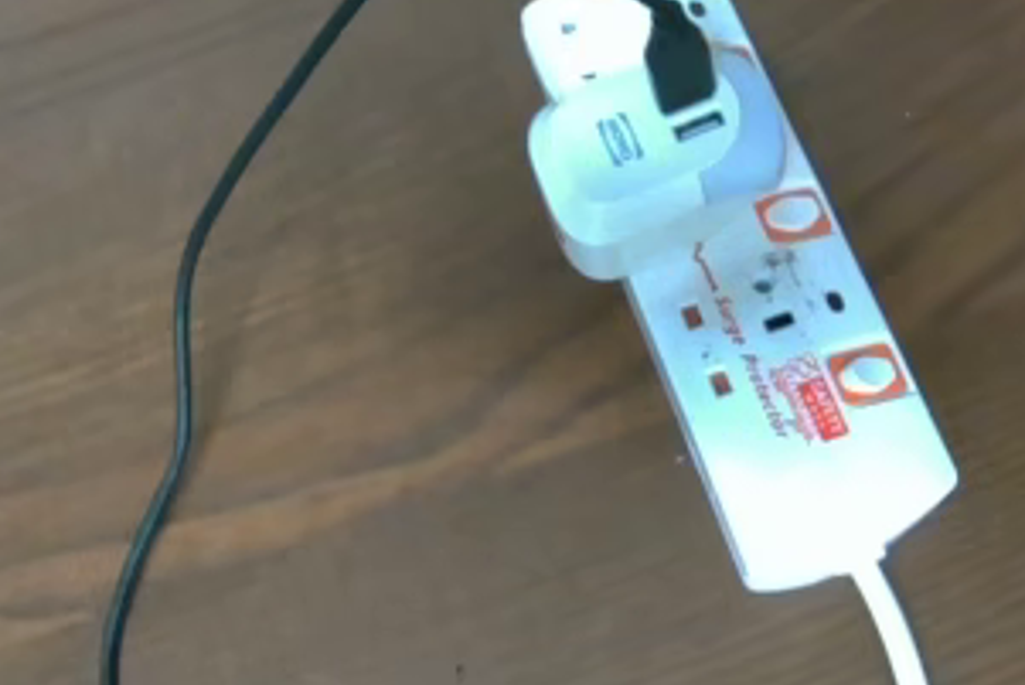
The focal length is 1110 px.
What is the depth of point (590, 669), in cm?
32.9
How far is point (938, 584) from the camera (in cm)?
31.9
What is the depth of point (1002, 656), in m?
0.31
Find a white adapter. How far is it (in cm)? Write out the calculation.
Location: (682, 195)
Endpoints: (740, 575), (954, 470)
Apparent size = √((954 - 740)² + (575 - 470)²) = 238 px
Actual size ≈ 6.6 cm
Depth = focal length · actual size / apparent size = 1110 · 6.6 / 238 = 30.8 cm
